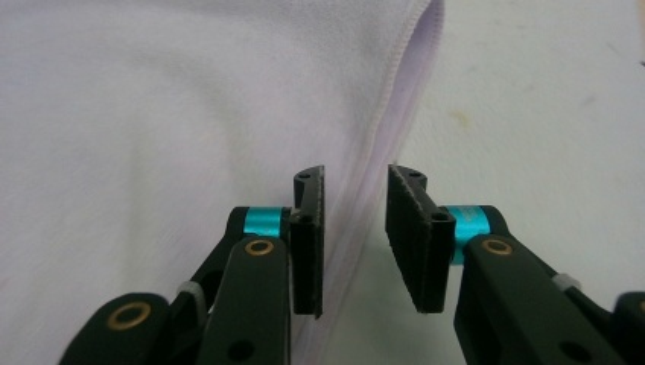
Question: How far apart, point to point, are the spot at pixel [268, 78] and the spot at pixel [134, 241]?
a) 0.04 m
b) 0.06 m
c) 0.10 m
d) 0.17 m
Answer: c

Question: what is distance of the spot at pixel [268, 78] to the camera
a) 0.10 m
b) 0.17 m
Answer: b

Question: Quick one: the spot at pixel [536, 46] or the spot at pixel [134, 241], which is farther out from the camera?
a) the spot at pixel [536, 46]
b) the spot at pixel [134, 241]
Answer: a

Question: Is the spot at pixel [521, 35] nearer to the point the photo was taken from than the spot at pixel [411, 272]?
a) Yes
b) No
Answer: b

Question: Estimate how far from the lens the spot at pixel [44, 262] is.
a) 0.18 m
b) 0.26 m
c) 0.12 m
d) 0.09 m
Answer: c

